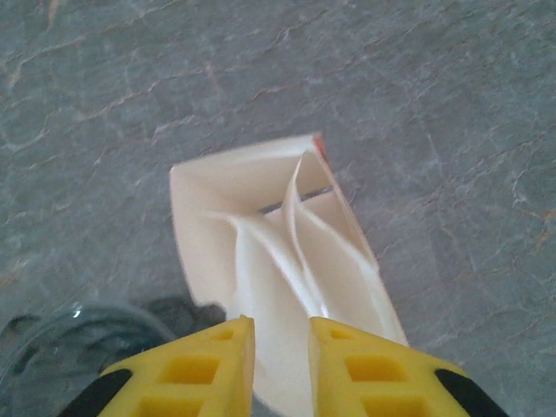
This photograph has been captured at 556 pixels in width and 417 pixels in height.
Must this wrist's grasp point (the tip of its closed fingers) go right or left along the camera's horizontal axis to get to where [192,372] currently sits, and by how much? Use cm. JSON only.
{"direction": "left", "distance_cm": 1.9}

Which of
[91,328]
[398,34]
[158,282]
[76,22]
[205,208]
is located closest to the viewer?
[205,208]

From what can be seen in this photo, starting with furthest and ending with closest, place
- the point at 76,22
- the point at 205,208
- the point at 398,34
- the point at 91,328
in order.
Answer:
the point at 76,22 > the point at 398,34 > the point at 91,328 > the point at 205,208

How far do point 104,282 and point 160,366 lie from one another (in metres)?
0.205

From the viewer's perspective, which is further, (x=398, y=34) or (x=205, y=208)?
(x=398, y=34)

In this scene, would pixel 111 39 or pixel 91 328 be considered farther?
pixel 111 39

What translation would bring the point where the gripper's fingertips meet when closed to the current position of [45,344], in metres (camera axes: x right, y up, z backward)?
(-0.112, -0.031, -0.066)

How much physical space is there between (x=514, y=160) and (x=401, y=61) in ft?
0.357

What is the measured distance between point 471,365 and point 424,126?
164mm

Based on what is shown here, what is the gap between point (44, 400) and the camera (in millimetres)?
165

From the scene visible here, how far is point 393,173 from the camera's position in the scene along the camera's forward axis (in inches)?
9.51

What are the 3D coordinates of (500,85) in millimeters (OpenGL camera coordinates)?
(162, 89, -249)

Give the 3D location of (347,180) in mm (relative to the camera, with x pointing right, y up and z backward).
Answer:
(47, 18, -243)

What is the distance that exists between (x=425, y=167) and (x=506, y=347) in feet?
0.419

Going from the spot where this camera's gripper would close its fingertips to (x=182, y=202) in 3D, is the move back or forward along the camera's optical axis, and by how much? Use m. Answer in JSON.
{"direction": "forward", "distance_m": 0.027}

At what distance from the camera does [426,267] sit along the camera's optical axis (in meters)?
0.227

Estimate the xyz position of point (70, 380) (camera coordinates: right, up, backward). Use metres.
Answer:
(-0.109, -0.090, -0.173)

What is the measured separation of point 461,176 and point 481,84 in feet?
0.242

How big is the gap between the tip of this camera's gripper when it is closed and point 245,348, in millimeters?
22

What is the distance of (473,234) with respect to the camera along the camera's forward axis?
0.229 m

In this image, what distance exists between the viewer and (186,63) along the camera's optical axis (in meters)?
0.271

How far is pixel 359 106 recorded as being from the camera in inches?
9.98

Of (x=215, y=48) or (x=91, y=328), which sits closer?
(x=91, y=328)

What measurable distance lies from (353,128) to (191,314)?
0.176 meters

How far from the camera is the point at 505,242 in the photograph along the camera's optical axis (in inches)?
8.93

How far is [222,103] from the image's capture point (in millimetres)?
262

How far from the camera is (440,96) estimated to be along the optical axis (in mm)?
250
